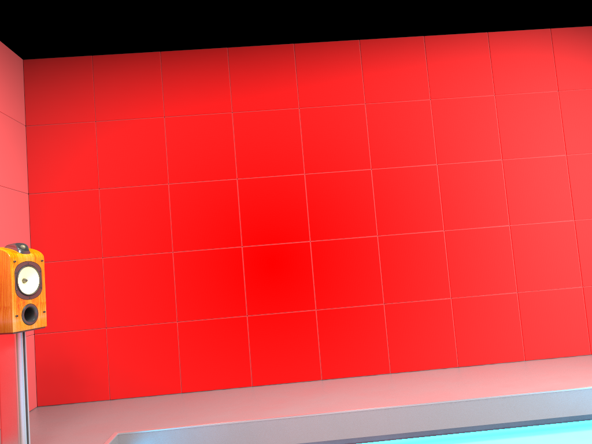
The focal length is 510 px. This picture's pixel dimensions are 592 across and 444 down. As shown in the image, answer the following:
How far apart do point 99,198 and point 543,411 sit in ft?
10.5

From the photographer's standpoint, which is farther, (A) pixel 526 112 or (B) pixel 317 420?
(A) pixel 526 112

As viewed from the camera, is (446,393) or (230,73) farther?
(230,73)

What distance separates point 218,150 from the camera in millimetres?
3778

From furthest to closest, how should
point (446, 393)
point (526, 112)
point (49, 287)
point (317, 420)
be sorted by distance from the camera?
point (526, 112) > point (49, 287) > point (446, 393) > point (317, 420)

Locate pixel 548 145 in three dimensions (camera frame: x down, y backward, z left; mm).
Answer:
(-578, -3900, -1924)

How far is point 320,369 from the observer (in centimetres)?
368

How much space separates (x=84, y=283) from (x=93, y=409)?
86 centimetres

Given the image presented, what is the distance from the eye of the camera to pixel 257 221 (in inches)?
148

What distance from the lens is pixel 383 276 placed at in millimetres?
3759

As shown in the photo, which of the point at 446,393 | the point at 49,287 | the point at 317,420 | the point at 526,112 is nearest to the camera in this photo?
the point at 317,420

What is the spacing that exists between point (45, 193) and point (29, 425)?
1822 millimetres

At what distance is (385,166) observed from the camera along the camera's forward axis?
383 centimetres

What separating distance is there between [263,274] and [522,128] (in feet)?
7.40

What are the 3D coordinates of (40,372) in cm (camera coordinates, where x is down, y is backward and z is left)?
(105, -359, 179)

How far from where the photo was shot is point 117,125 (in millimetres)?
3759

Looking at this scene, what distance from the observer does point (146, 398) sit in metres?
3.58

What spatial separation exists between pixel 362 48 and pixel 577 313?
2550mm

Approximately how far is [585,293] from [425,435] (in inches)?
68.1

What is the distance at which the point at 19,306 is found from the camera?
2.37 meters

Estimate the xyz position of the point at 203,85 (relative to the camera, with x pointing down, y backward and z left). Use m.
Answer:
(-1.02, -3.82, 0.69)

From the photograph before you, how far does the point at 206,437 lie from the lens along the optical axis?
2837 millimetres

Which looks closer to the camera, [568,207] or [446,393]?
[446,393]
